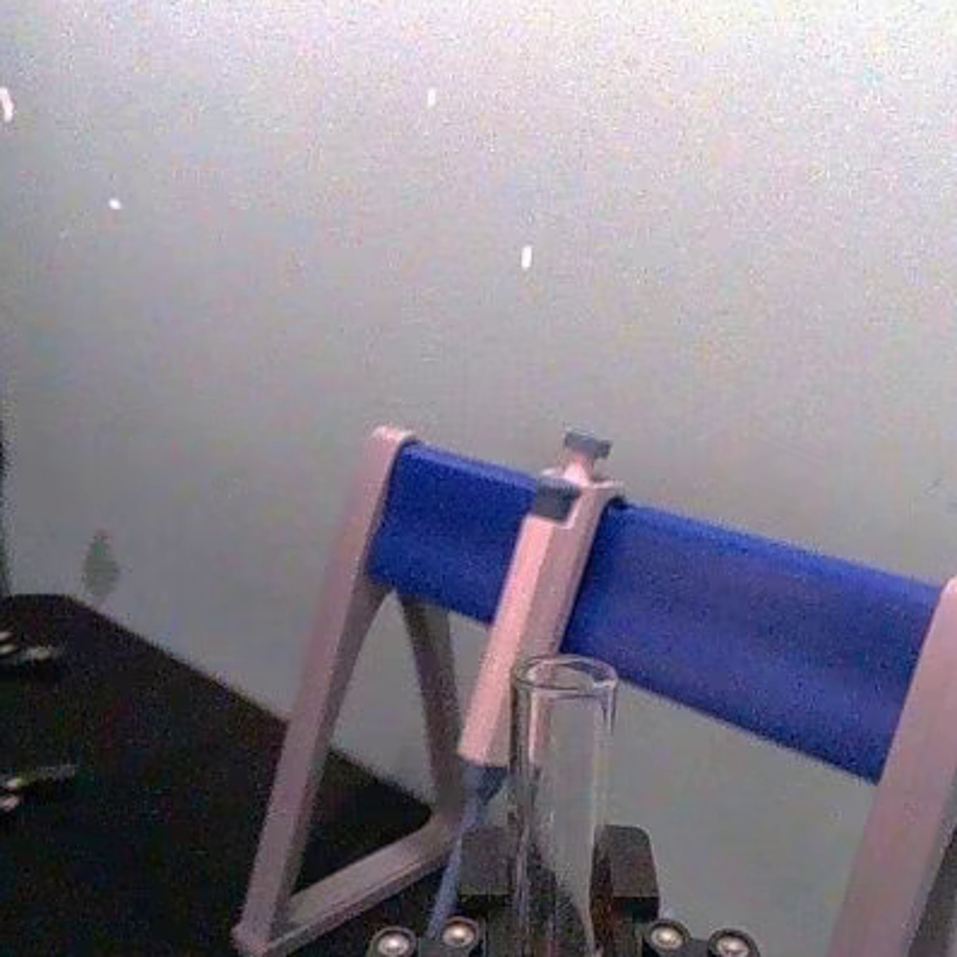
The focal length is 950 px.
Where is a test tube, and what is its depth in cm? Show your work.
Position in the image: (561, 693)
Edges: (514, 849), (595, 853)
Size in the image = sqrt((595 - 514)^2 + (853 - 849)^2) = 81 px
Physical size ≈ 1.2 cm
Depth = focal length * physical size / size in the image = 950 * 1.2 / 81 = 14.1 cm
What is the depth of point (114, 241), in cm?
78.0
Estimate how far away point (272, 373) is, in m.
0.679
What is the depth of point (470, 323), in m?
0.554
